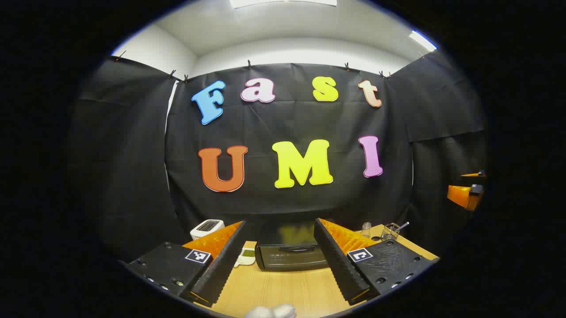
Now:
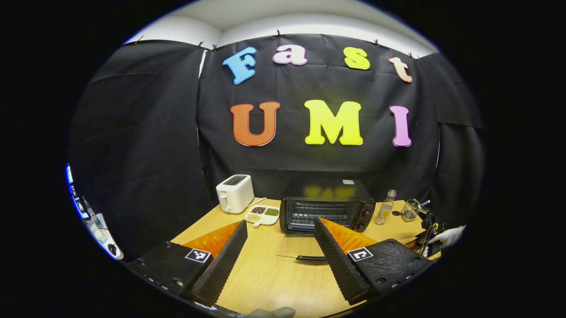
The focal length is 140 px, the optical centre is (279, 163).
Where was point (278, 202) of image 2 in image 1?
[253, 245]
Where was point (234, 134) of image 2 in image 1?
[203, 180]
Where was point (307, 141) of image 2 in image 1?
[276, 185]
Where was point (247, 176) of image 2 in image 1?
[220, 221]
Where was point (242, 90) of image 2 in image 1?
[210, 131]
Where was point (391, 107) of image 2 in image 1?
[360, 139]
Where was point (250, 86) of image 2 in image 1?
[218, 128]
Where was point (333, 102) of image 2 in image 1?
[301, 142]
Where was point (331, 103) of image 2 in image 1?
[299, 143]
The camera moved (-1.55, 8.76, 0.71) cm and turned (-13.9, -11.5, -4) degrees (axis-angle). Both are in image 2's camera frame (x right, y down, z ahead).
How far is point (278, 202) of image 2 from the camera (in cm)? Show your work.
Same point in image 1: (253, 245)
Lens distortion: too large to triangulate
Depth: about 71.1 cm
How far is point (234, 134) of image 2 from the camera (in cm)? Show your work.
Same point in image 1: (203, 180)
Lens distortion: too large to triangulate
Depth: about 78.1 cm
